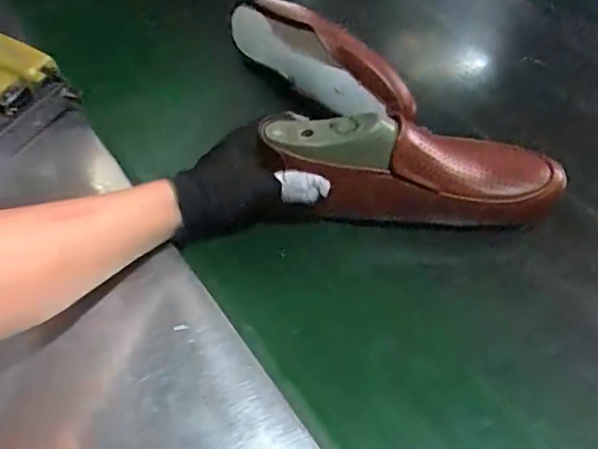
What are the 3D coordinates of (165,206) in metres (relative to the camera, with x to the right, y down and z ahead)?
(-0.109, -0.015, 0.445)

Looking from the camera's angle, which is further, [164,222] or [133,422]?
[164,222]

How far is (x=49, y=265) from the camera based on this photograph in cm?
36.2

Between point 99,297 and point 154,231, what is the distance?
0.07 metres

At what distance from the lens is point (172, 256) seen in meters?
0.47

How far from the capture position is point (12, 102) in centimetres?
56.2

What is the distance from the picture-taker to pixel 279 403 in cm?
39.2

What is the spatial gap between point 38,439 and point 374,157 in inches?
13.22

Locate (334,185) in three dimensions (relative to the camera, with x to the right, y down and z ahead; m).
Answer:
(0.032, -0.035, 0.495)

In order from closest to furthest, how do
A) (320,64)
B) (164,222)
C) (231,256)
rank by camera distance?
(164,222) < (231,256) < (320,64)

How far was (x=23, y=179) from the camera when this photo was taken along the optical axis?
20.86 inches

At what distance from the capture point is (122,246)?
1.359ft

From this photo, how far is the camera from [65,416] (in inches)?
15.28

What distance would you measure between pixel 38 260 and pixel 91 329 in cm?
9.3

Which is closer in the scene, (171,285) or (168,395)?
(168,395)

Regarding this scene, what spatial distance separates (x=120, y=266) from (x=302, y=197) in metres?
0.16

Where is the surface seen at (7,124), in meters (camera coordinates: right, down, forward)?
(-0.292, -0.101, 0.547)

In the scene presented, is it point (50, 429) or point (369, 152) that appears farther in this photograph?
point (369, 152)

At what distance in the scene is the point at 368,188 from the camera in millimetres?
494

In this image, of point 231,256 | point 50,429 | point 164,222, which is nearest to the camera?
point 50,429

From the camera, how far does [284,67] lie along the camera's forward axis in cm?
64.8

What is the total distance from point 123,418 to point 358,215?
26.4 centimetres

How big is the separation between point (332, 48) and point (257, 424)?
1.159 ft
